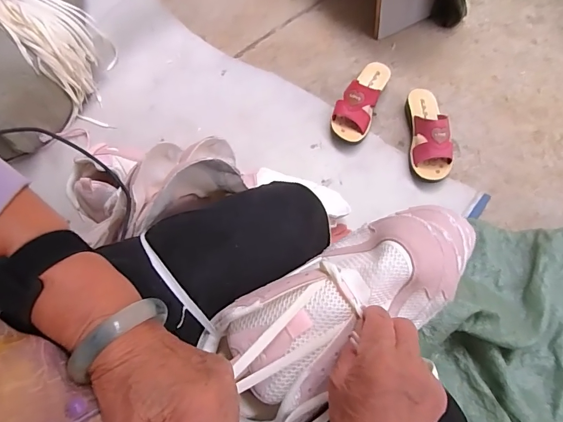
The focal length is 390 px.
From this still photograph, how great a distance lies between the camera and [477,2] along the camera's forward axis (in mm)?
1052

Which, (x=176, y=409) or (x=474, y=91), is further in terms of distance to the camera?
(x=474, y=91)

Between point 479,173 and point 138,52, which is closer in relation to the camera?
point 479,173

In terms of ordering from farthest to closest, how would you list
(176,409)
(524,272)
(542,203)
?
(542,203)
(524,272)
(176,409)

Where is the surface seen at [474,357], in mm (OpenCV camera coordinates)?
(332, 253, 691)

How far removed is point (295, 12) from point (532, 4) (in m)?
0.619

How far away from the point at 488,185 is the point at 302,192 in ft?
1.995

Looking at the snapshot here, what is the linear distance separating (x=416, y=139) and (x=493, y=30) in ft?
1.429

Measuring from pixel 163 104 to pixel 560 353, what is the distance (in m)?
0.932

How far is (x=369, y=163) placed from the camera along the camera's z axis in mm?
857

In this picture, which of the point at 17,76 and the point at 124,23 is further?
the point at 124,23

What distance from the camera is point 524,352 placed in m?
0.703

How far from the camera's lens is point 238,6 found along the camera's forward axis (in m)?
1.050

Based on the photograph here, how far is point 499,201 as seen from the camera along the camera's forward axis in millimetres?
817

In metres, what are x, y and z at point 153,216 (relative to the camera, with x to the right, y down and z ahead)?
(-0.136, 0.006, 0.412)

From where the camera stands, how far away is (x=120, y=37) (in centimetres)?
100.7

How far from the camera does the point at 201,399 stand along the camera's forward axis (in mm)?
209

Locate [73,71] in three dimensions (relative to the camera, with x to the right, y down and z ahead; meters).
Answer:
(-0.459, -0.307, 0.855)

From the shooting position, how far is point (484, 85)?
935 millimetres

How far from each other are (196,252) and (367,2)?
0.950 metres

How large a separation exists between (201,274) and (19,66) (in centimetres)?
73.5

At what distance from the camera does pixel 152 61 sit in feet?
3.193

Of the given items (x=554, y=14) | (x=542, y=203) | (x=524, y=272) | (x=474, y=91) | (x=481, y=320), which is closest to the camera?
(x=481, y=320)
